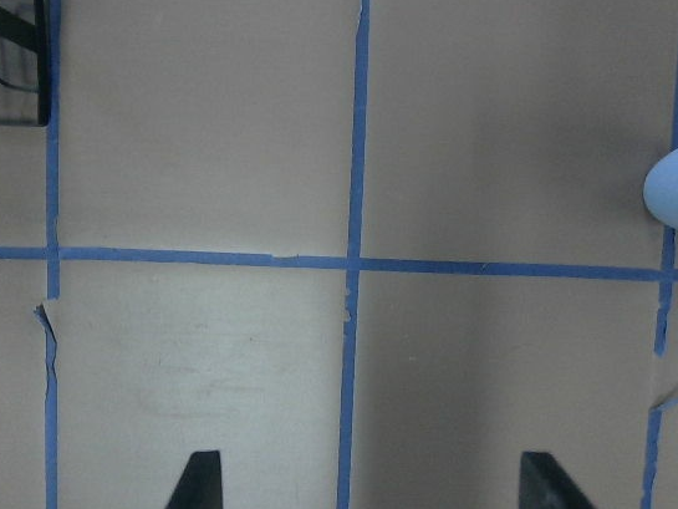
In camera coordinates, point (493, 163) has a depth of 0.45 meters.
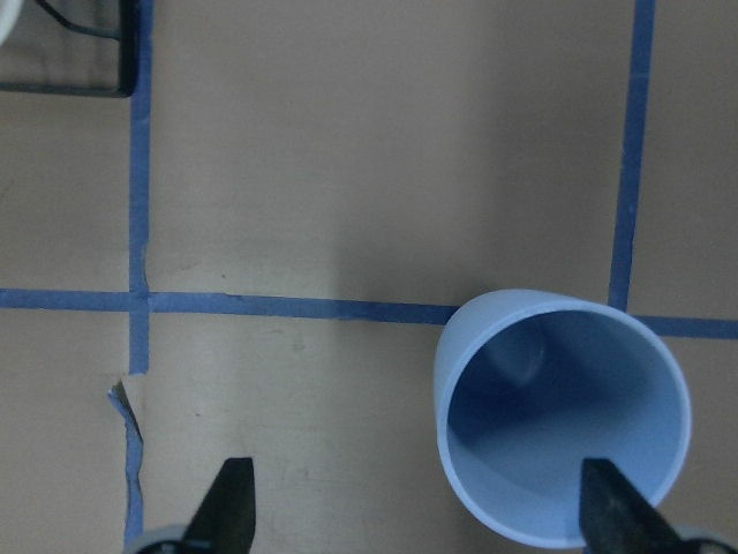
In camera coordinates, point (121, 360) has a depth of 0.28 meters.
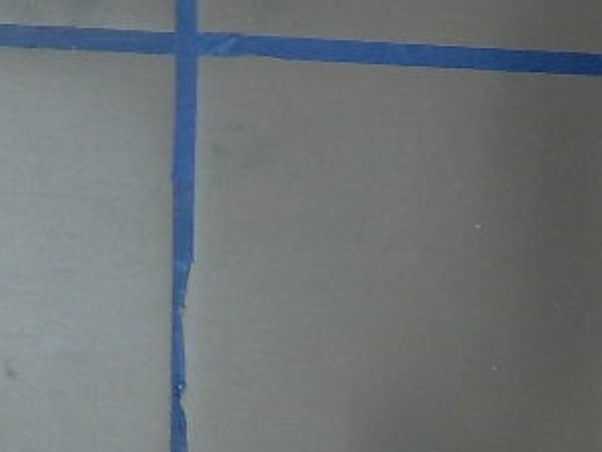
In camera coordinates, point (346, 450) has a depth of 0.47 meters.
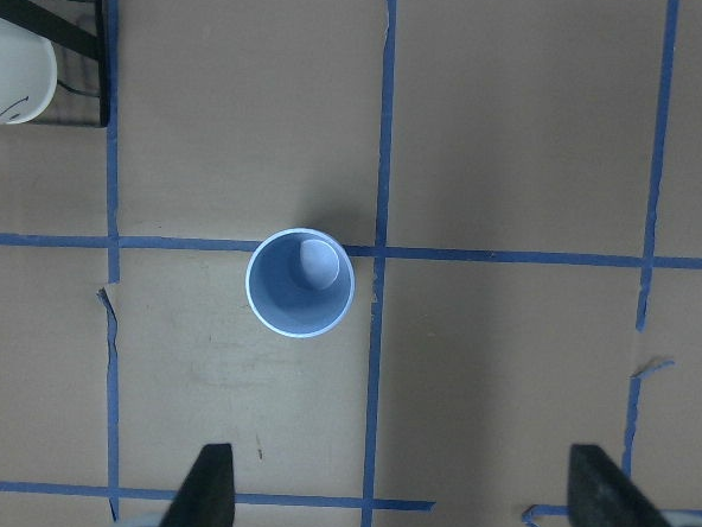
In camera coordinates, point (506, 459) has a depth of 0.52 meters.
